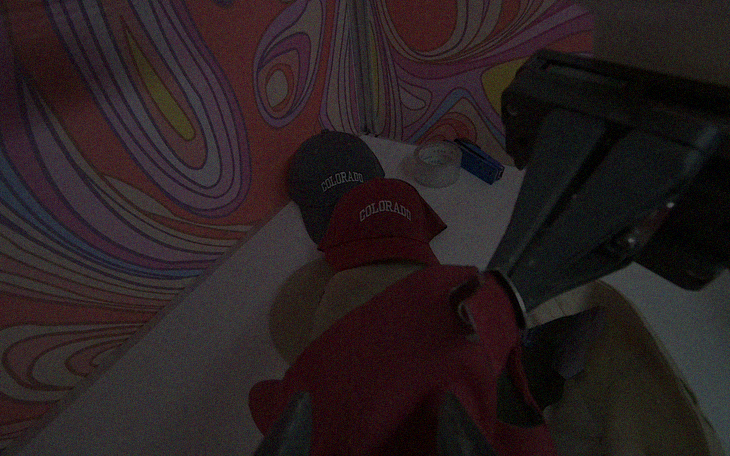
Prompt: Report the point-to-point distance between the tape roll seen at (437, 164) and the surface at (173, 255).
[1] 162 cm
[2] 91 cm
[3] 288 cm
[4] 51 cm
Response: [4] 51 cm

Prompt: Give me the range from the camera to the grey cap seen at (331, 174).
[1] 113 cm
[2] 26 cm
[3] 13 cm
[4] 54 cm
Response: [4] 54 cm

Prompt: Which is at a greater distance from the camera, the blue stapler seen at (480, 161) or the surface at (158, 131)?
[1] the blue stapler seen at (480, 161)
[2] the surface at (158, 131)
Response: [1] the blue stapler seen at (480, 161)

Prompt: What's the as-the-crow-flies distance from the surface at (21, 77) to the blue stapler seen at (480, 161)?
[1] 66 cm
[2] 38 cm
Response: [1] 66 cm

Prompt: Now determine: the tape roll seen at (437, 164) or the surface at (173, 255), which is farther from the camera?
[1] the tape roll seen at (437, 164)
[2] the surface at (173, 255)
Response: [1] the tape roll seen at (437, 164)

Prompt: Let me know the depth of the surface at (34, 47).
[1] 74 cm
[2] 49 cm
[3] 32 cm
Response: [3] 32 cm

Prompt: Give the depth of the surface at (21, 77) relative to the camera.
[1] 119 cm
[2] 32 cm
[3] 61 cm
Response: [2] 32 cm

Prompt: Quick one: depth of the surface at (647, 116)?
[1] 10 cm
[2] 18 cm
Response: [1] 10 cm

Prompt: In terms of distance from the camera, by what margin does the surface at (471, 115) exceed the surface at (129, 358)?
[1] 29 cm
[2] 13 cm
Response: [1] 29 cm

